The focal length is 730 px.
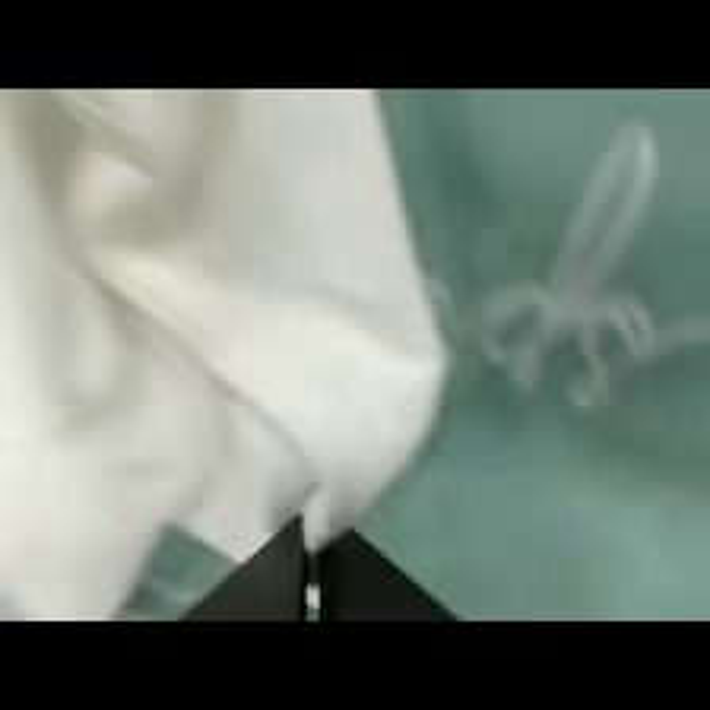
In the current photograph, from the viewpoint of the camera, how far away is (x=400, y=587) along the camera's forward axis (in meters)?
0.15

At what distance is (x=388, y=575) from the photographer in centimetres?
15.2

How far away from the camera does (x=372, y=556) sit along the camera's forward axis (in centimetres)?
16.3
